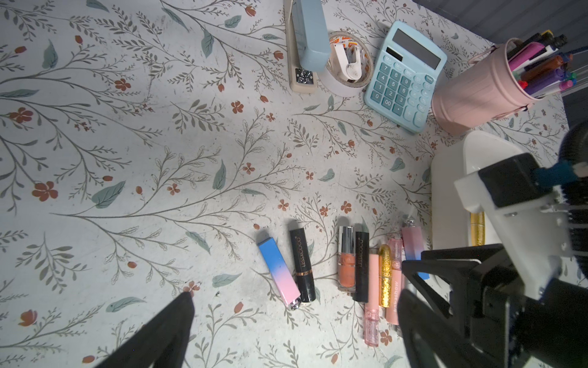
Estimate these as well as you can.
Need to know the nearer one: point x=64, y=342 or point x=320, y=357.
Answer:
Point x=64, y=342
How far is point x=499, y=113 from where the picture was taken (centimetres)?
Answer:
32.1 cm
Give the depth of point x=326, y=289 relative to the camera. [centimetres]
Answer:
26.2 cm
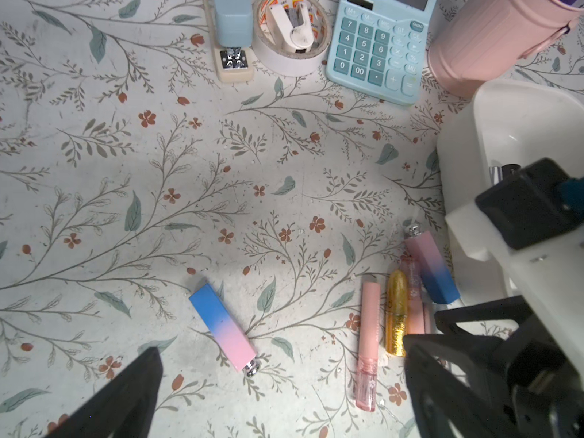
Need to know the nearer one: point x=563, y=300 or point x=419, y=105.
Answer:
Point x=563, y=300
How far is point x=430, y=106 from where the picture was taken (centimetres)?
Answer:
32.4 cm
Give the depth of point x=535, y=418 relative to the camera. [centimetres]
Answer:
10.0 cm
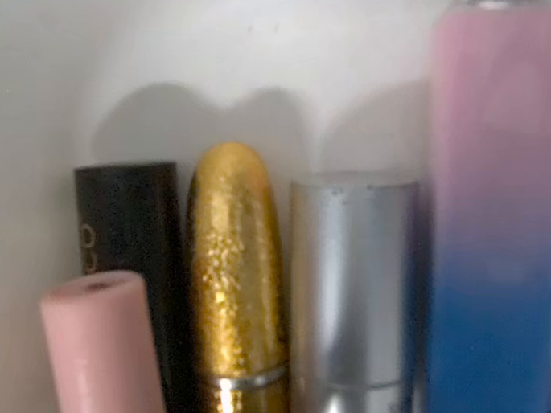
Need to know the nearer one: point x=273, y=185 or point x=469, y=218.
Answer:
Point x=469, y=218
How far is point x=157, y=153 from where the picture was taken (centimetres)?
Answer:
11.0 cm
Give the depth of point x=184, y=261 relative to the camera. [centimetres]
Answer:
10.2 cm
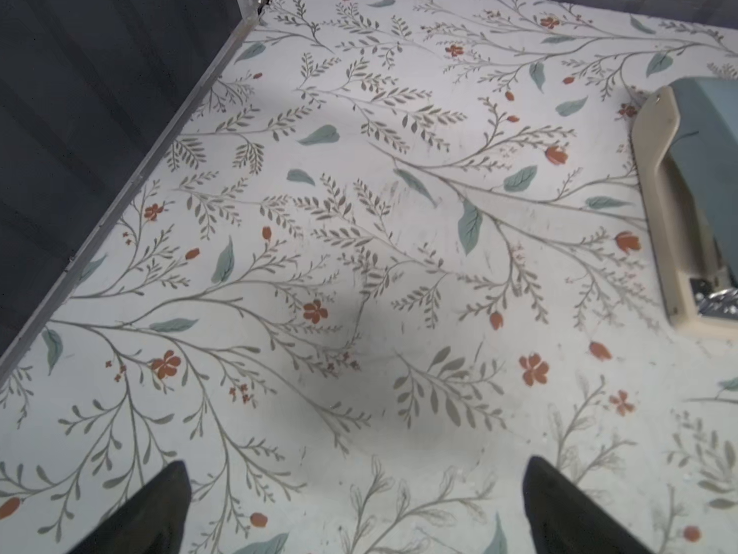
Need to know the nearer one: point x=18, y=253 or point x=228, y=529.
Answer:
Point x=228, y=529
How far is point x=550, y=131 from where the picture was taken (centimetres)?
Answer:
25.9 cm
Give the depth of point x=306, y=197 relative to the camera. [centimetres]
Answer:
23.6 cm
